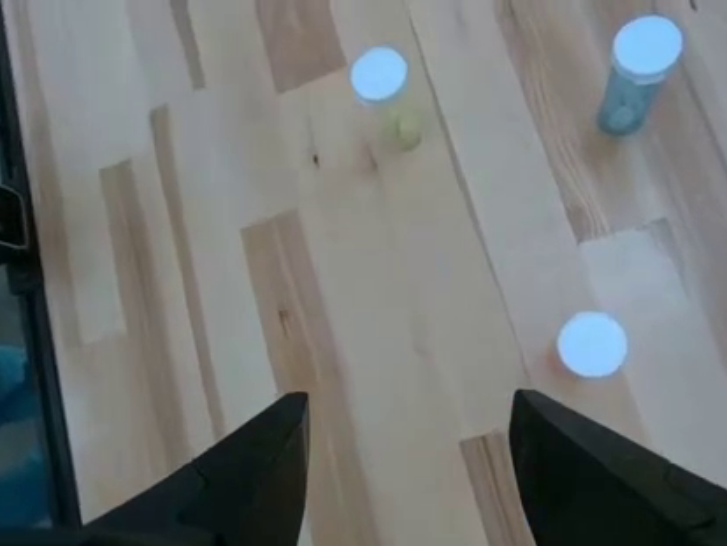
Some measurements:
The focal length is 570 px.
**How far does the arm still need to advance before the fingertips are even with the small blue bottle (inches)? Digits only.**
6.7

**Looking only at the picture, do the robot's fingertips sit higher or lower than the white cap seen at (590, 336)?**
lower

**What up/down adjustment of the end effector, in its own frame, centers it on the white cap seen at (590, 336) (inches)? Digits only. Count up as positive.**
-1.2

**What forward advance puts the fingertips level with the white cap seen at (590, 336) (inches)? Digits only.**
4.6

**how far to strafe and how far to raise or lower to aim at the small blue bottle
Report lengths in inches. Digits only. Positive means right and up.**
[4.4, 3.3]

